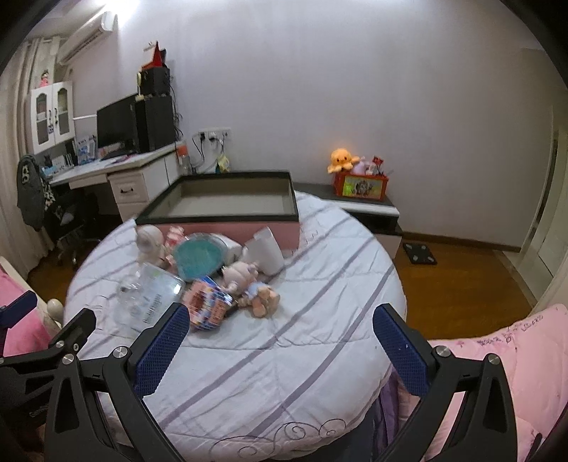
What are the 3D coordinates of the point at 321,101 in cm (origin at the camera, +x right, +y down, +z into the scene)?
(26.9, -92.4, 119.0)

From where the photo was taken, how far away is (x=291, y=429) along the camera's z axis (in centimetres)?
13.7

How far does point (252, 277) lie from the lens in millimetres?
265

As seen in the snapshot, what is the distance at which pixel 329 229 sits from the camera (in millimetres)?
400

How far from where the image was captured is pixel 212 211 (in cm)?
45.0

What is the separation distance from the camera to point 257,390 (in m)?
0.167

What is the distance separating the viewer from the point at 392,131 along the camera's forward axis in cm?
123.0

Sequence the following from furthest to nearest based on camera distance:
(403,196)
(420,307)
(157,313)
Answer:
(403,196), (420,307), (157,313)

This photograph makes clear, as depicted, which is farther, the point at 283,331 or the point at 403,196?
the point at 403,196

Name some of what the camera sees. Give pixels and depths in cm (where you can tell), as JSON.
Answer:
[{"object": "clear plastic case", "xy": [151, 299]}, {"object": "block toy", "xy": [208, 307], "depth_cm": 21.7}, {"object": "toy box", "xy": [360, 183], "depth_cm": 126.8}, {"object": "scale", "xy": [421, 254], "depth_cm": 147.7}, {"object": "white cup", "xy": [266, 254], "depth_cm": 28.0}, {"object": "teal round lid", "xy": [197, 256], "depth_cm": 28.0}]

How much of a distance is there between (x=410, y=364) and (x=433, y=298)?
4.755ft

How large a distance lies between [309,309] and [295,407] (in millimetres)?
118

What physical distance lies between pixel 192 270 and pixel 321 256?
0.190 meters

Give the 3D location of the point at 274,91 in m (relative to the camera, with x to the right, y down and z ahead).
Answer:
(-0.033, -0.992, 1.177)

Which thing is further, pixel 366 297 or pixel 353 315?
pixel 366 297

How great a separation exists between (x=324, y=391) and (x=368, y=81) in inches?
62.73

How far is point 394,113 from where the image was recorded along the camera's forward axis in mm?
1157

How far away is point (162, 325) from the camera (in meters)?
0.082
